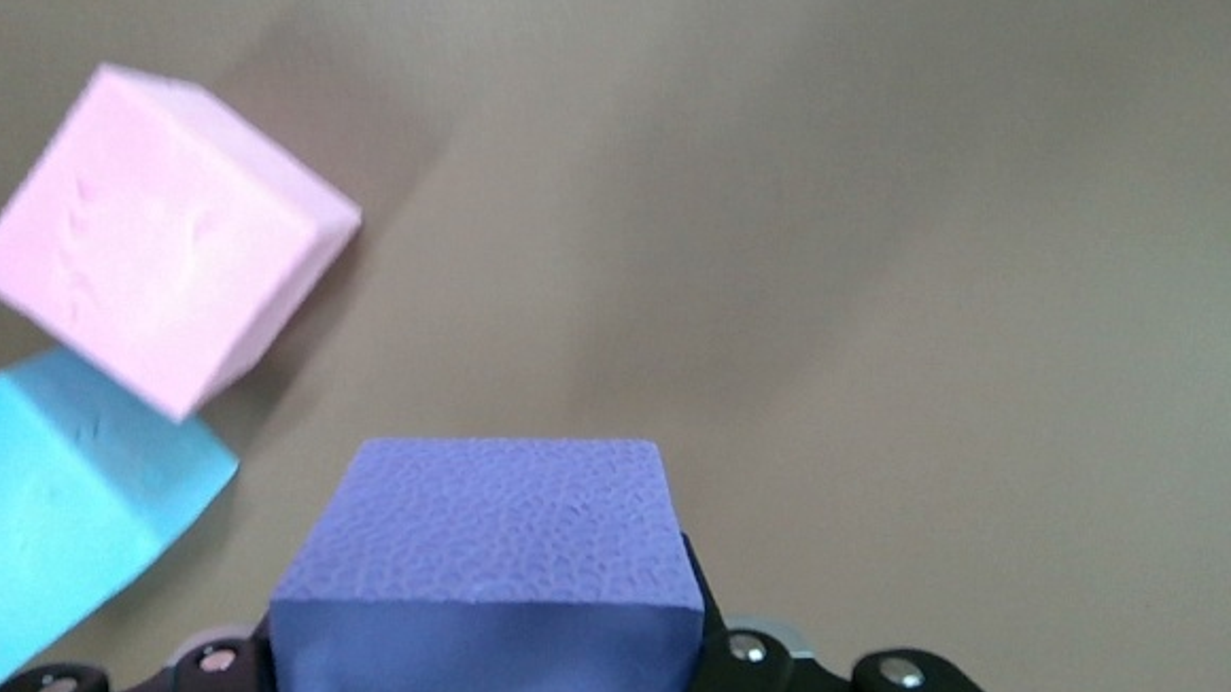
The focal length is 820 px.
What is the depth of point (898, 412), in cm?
27.3
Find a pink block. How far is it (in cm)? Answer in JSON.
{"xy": [162, 236], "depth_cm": 19.9}
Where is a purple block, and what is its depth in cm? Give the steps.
Location: (489, 606)
Edge pixels: (270, 608), (701, 608)
Span in pixels = 701 - 270 = 431 px
True span ≈ 5.9 cm
Distance from the camera = focal length · true span / span in pixels = 820 · 5.9 / 431 = 11.2 cm
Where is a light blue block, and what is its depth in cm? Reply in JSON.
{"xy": [54, 485], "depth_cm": 20.7}
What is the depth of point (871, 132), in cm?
26.0
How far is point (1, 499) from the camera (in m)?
0.21
